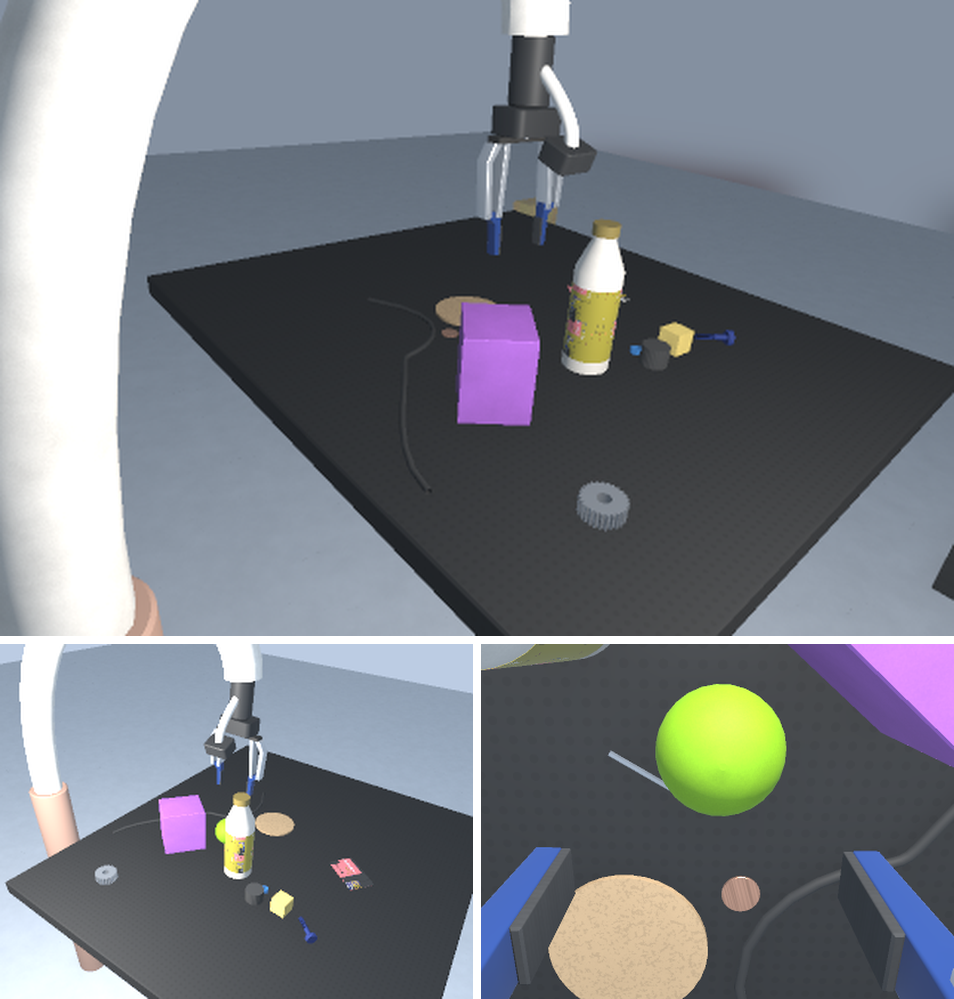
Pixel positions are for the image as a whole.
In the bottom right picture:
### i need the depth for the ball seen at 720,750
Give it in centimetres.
17.9 centimeters.

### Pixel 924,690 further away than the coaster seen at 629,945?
No.

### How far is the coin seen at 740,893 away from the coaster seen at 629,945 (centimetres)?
7.0 centimeters.

